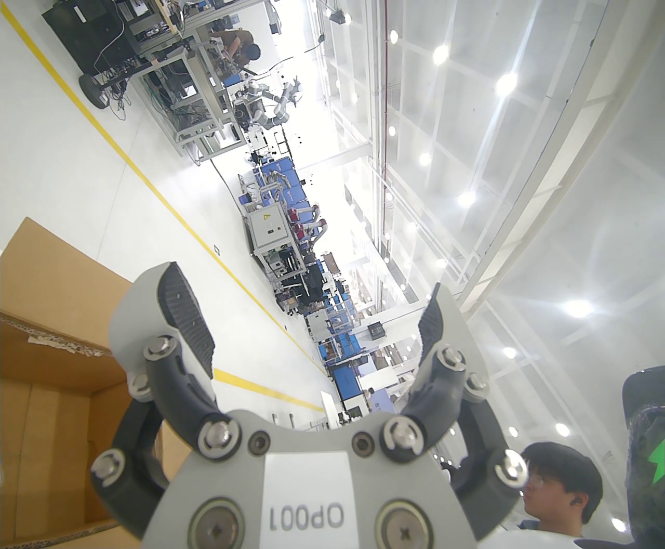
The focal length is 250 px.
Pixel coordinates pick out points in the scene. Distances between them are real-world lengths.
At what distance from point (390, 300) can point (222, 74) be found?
27.778ft

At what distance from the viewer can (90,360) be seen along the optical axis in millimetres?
373

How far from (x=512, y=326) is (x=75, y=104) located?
408.33 inches

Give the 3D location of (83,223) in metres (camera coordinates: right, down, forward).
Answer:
(-1.314, -0.268, 1.336)

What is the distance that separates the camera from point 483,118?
542.7cm

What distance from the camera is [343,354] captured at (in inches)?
299.90

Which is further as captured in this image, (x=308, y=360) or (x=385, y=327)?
(x=385, y=327)

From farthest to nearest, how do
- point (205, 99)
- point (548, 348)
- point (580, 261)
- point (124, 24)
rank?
point (548, 348), point (580, 261), point (205, 99), point (124, 24)

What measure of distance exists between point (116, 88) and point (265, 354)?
3.393 metres

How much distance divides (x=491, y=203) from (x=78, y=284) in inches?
308.56

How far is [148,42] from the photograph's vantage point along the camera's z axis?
254.9cm

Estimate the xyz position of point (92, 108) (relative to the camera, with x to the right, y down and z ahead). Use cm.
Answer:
(-167.2, -120.7, 170.5)

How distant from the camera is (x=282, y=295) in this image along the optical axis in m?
5.481

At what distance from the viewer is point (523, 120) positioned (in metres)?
4.647

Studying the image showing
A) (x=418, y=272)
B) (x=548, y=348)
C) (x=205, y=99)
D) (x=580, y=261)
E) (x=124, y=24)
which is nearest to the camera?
(x=124, y=24)

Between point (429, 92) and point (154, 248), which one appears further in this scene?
point (429, 92)

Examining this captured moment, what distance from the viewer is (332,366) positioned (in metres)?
7.852

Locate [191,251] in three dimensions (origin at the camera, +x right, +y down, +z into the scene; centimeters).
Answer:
(-129.0, -19.8, 256.1)

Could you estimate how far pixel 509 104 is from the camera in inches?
187.57

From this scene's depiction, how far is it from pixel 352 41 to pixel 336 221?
5.497 m

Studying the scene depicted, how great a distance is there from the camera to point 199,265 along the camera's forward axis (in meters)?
2.636

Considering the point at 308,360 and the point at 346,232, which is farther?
the point at 346,232

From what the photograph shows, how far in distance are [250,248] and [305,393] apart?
10.116 ft
